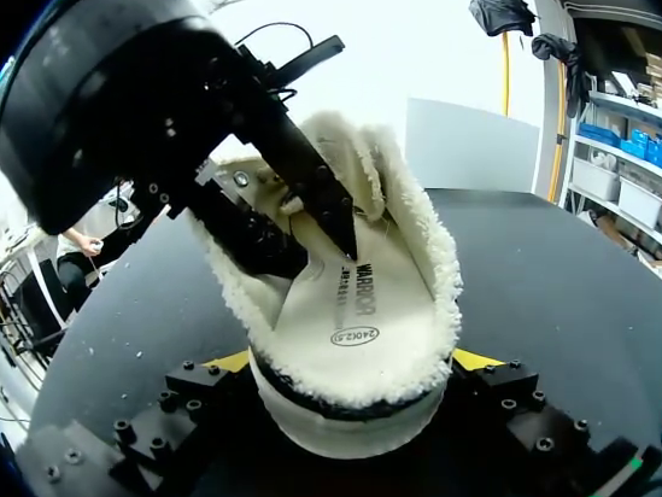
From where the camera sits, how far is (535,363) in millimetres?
89

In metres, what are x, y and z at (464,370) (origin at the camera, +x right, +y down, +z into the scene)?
(0.046, 0.043, 0.071)

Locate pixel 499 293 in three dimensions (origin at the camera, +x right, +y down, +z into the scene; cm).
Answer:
(11.4, 3.0, 14.2)

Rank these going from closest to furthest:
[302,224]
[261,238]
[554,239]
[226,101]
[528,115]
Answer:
[226,101] → [261,238] → [302,224] → [554,239] → [528,115]

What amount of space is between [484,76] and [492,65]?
12.3 centimetres

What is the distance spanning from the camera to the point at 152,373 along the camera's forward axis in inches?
3.91

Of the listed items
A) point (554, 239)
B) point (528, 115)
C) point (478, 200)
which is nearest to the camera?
point (554, 239)

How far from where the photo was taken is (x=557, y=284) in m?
0.141

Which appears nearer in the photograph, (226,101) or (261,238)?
(226,101)

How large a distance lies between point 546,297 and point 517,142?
0.353 m

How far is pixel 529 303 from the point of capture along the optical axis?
12.9 centimetres

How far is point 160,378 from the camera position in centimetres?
9.8

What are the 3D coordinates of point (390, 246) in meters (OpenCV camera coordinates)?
(0.031, -0.001, 0.130)

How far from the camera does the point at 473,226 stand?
241 mm

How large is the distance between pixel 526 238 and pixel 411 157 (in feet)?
0.659

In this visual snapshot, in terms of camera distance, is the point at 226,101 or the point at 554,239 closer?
the point at 226,101

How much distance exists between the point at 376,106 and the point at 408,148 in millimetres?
1220

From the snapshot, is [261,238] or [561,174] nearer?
[261,238]

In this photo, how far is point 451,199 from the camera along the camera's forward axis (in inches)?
12.63

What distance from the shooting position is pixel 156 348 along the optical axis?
0.116 m

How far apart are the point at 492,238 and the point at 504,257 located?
0.039 metres

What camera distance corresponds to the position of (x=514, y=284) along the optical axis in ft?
0.491

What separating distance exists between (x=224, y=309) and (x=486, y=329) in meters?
0.158
